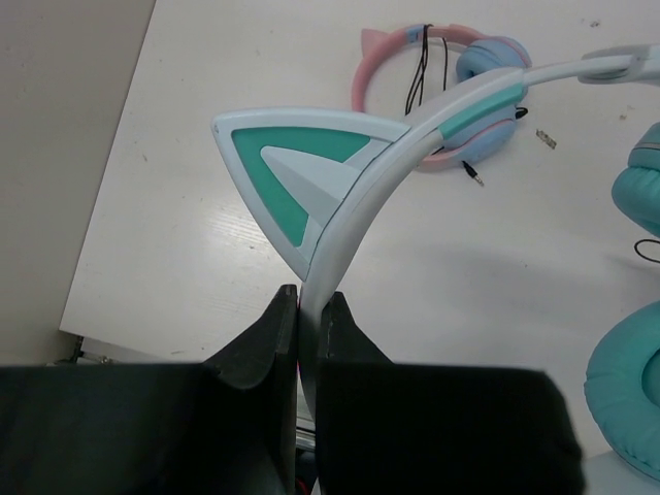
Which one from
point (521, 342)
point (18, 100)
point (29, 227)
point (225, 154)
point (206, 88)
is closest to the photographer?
point (225, 154)

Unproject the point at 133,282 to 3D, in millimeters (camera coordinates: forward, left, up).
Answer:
(509, 248, -39)

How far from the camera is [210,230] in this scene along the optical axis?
0.512 m

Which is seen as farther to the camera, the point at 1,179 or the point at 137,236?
the point at 137,236

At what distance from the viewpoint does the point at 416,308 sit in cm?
49.6

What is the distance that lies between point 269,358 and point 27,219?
0.472 metres

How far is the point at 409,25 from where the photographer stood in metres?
0.526

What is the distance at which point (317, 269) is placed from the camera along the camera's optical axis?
0.411ft

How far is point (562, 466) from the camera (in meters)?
0.029

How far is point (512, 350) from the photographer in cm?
48.8

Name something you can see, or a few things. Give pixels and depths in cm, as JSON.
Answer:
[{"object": "headband", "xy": [351, 206], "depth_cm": 12.0}]

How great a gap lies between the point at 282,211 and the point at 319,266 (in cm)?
2.0

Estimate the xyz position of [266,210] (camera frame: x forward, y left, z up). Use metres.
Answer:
(0.122, 0.019, 0.012)

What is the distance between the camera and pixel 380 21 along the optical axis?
0.527 m

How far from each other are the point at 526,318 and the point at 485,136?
0.735 feet

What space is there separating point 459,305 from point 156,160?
1.396 ft

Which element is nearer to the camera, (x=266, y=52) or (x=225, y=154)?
(x=225, y=154)

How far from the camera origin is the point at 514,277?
0.495 metres
